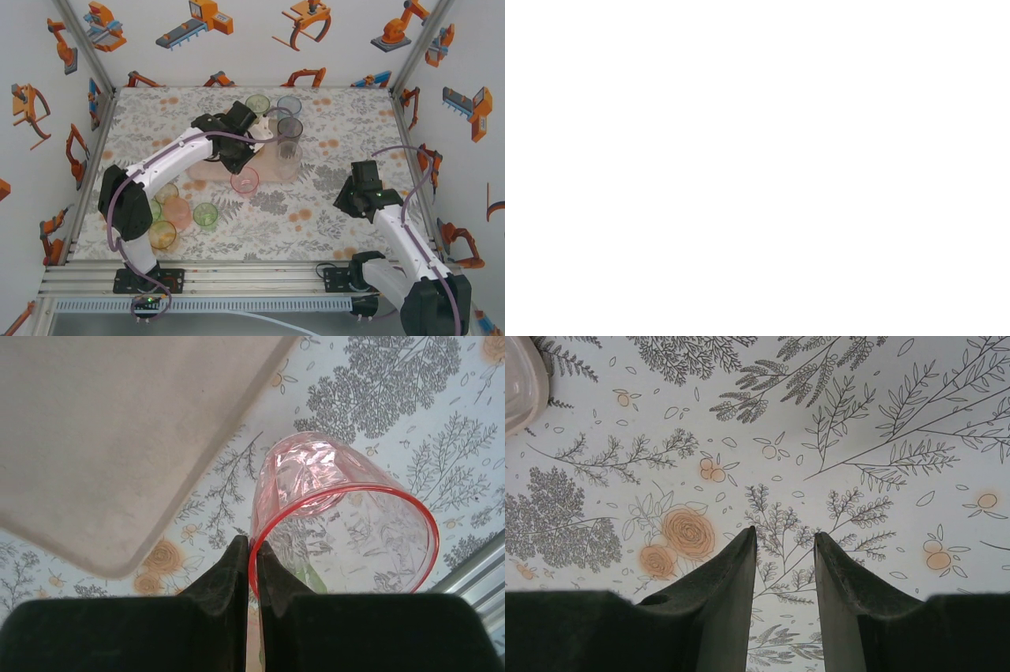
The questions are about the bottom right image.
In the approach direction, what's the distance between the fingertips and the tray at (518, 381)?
0.099 metres
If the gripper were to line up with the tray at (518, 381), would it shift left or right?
left
